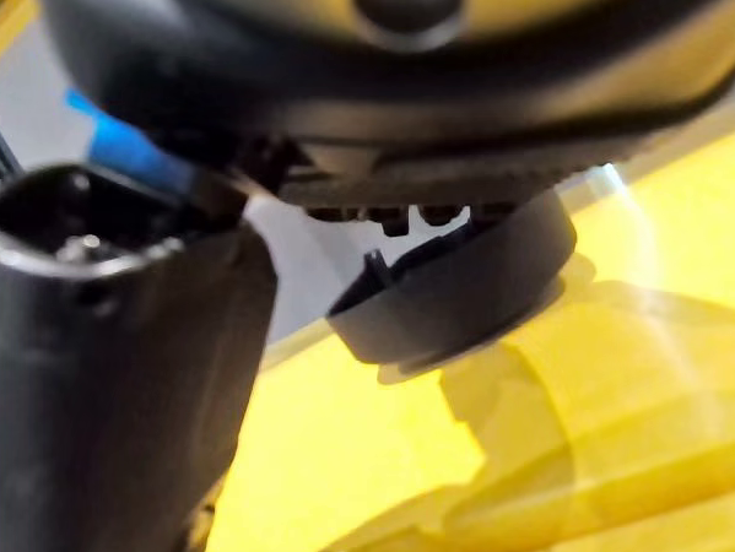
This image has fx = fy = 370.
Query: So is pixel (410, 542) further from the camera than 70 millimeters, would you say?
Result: yes
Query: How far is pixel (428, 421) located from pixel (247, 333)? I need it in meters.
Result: approx. 0.092 meters
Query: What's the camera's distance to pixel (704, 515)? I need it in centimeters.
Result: approx. 6.3 centimeters
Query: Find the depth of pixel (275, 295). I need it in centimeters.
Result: approx. 7.3 centimeters
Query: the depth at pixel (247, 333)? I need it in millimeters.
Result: approx. 67 millimeters
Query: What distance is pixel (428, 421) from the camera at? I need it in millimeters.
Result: approx. 135 millimeters
